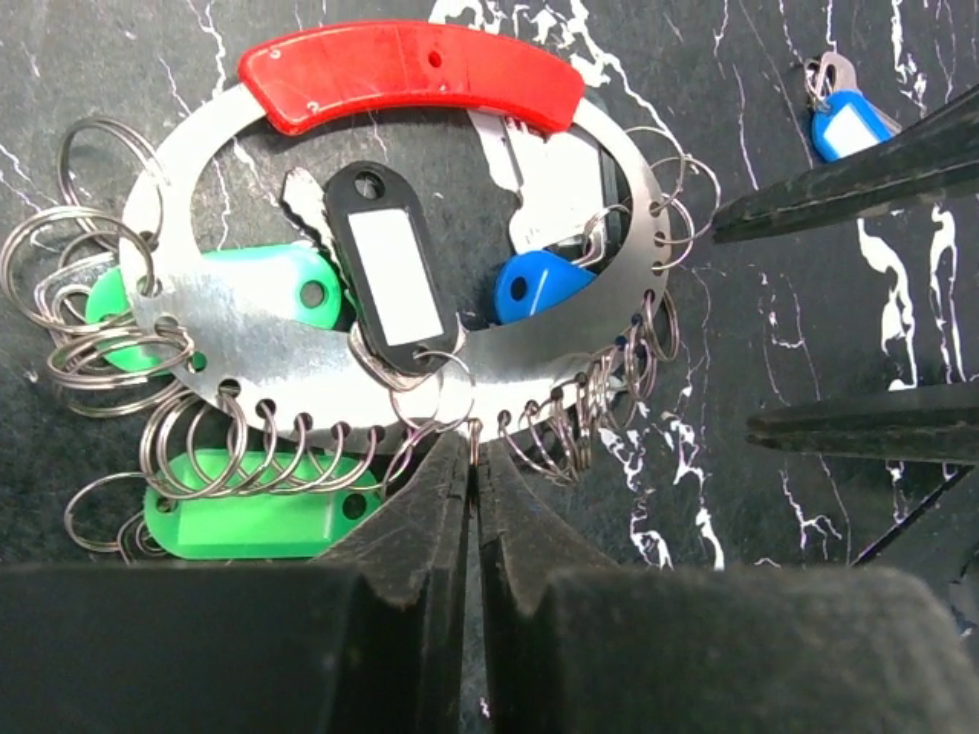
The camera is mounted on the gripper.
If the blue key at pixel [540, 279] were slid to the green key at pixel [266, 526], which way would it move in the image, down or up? Down.
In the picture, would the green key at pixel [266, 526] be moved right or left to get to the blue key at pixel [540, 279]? Right.
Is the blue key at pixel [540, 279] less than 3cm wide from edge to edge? Yes.
